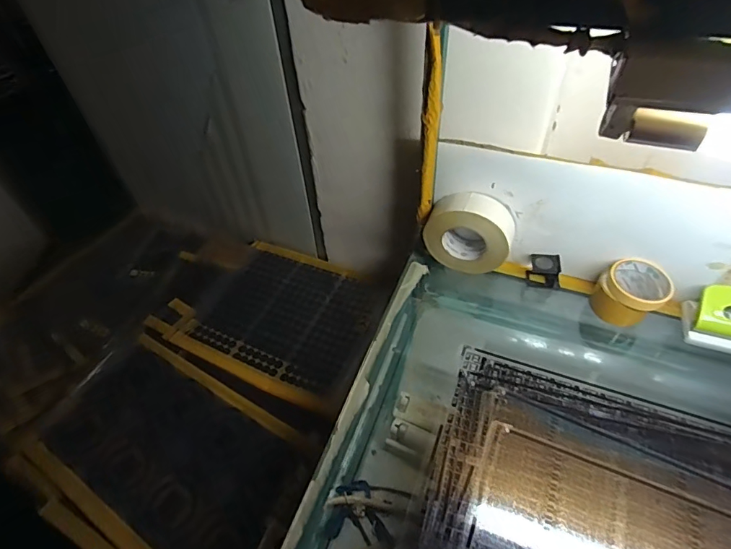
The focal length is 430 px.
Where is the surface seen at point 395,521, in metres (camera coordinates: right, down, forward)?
(0.048, 0.395, 0.695)

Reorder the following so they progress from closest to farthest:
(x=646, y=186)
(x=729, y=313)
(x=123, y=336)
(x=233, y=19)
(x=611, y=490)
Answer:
1. (x=611, y=490)
2. (x=646, y=186)
3. (x=729, y=313)
4. (x=233, y=19)
5. (x=123, y=336)

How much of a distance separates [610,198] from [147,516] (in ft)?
3.050

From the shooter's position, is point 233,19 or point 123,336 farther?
point 123,336

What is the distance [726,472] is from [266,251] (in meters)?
1.016

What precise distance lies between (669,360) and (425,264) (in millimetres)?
509

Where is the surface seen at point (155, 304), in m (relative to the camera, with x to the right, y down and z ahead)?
(-0.538, 0.076, 1.093)

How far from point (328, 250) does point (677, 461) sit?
797mm

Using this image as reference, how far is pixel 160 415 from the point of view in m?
0.883

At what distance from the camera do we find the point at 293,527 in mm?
554

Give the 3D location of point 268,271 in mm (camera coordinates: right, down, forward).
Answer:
(-257, -7, 1141)

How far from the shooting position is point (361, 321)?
1.014 metres

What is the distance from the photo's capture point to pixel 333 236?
1065 millimetres

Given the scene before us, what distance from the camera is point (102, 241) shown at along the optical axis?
1.292 metres

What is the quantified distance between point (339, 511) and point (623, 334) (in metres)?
0.642

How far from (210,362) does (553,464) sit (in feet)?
2.313

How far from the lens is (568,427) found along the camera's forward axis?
61.9 centimetres

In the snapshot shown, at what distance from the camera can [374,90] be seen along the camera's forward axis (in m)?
0.743

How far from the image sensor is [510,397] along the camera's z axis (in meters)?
0.652

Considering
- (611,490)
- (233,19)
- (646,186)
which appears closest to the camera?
(611,490)

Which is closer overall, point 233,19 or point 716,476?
point 716,476

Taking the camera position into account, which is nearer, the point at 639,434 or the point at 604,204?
the point at 639,434

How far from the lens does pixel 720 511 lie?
0.545 meters
